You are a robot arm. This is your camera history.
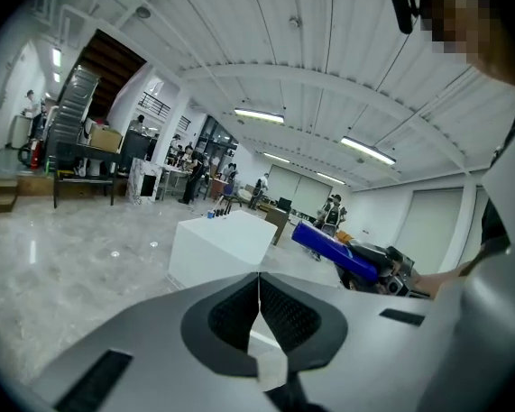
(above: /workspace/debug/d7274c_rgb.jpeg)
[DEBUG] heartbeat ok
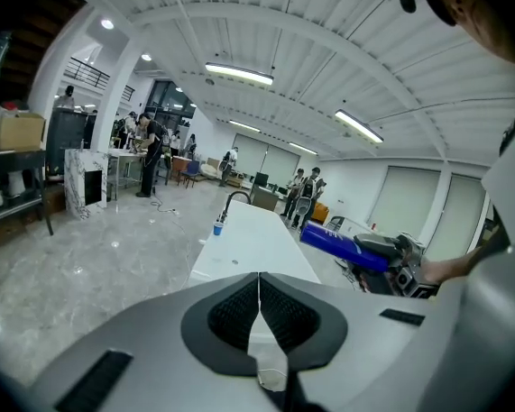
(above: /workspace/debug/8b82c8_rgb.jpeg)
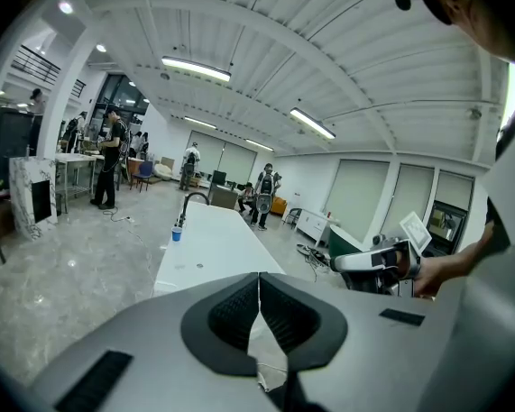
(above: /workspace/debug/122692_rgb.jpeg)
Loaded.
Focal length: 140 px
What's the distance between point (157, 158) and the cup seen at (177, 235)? Around 18.3 feet
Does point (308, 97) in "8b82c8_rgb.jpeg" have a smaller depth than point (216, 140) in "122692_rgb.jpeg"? Yes
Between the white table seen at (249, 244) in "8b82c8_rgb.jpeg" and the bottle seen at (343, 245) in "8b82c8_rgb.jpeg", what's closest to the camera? The bottle
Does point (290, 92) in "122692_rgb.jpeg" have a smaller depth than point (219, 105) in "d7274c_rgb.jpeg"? Yes
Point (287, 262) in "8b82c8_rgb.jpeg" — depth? Around 2.9 feet
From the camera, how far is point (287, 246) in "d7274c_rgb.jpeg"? Around 10.4 feet
